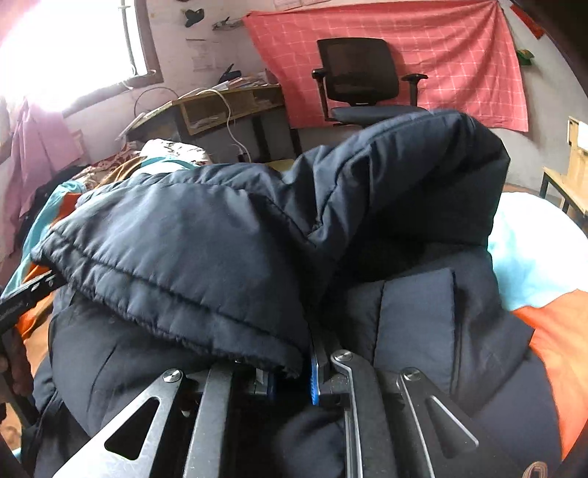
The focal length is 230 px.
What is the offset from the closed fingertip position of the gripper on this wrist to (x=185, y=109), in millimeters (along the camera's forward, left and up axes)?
(489, 371, 552)

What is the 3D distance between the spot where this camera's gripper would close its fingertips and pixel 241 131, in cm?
166.6

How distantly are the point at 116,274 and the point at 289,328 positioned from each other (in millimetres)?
72

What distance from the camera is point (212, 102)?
2.374 feet

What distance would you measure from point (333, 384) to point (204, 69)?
162.6 cm

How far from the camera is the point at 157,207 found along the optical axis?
0.306 feet

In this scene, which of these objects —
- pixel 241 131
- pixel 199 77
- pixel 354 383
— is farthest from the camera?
pixel 241 131

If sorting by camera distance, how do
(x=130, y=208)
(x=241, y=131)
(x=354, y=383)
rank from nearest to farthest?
(x=354, y=383), (x=130, y=208), (x=241, y=131)

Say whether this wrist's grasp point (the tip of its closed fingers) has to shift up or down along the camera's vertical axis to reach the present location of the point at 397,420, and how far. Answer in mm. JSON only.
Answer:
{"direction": "down", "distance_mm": 18}

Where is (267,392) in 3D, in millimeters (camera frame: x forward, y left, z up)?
(67, 8, -47)

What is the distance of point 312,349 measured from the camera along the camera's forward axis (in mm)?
84

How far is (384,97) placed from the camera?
1028mm

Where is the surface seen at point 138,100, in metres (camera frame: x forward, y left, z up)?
(0.697, 0.712, 0.725)

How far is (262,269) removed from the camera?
0.286ft

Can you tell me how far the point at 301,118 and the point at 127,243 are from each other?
5.241ft

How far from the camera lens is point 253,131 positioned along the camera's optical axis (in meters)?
1.576

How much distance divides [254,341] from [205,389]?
2.5 cm

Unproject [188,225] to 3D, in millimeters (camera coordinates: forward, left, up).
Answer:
(90, 43, 13)

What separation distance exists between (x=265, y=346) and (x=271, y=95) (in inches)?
57.24

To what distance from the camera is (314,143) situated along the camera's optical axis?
1554 millimetres

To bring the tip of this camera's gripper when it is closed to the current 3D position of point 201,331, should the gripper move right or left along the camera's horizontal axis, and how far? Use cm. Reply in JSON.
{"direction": "left", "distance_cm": 3.1}

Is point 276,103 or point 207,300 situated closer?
point 207,300

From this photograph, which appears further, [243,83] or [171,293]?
[243,83]

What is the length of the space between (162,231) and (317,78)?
118.3 cm

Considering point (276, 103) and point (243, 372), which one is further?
point (276, 103)

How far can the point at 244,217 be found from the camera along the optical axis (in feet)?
0.320

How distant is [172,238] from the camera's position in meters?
0.084
